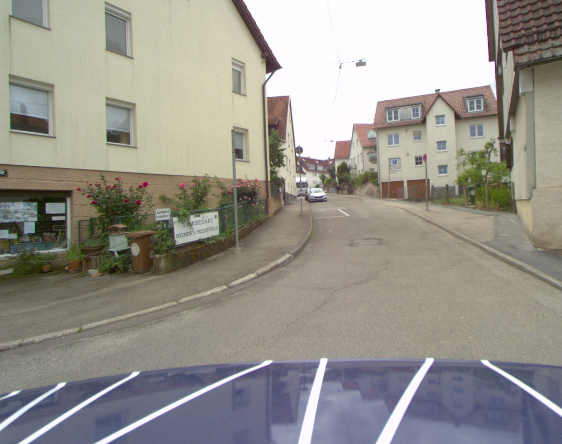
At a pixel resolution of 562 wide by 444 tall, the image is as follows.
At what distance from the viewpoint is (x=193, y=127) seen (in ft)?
40.7

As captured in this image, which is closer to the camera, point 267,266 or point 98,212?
point 267,266

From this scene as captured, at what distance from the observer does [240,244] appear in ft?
31.9

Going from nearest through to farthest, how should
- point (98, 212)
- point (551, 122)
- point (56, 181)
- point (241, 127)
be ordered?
point (551, 122)
point (98, 212)
point (56, 181)
point (241, 127)

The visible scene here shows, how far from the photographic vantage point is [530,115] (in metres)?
5.65

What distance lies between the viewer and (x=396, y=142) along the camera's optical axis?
33.8 metres

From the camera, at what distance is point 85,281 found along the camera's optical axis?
25.8ft

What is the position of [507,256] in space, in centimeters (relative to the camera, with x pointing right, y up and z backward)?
(469, -73, -593)

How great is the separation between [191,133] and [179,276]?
7007 mm

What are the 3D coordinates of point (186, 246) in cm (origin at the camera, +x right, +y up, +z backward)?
(-205, -52, -753)

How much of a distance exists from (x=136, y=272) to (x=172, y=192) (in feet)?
16.7

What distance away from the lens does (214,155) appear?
42.9 ft

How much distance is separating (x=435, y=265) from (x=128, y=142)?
10239mm

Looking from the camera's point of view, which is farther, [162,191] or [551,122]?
[162,191]

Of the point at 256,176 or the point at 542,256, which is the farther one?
the point at 256,176

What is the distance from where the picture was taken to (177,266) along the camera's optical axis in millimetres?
7171

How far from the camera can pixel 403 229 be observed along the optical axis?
10.9 m

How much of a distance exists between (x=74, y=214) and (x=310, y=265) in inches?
280

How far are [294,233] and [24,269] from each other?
720cm

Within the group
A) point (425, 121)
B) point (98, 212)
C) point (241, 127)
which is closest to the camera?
point (98, 212)

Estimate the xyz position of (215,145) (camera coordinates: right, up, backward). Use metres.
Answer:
(-2.56, 3.12, -13.14)

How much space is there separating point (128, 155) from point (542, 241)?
38.2 ft

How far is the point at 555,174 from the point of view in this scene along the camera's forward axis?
5.48 metres
